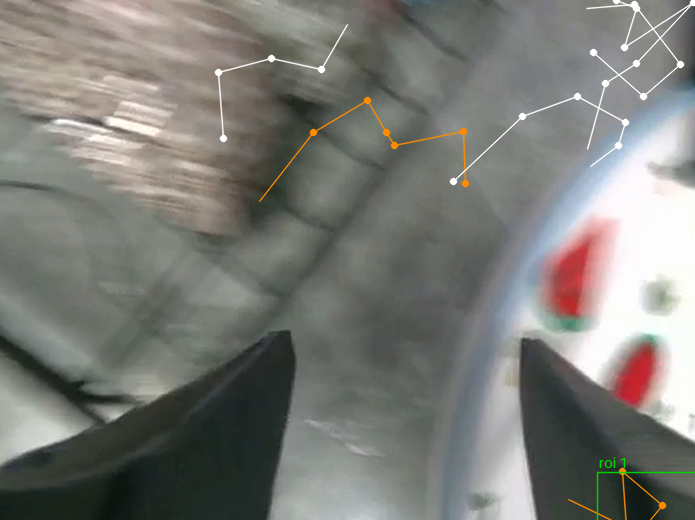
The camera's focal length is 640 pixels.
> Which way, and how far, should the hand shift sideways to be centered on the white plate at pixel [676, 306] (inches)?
right: 3.8 inches
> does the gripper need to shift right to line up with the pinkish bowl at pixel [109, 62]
no
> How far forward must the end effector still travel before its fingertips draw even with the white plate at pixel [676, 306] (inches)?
2.4 inches
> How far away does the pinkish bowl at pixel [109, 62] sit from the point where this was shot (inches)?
9.7 inches
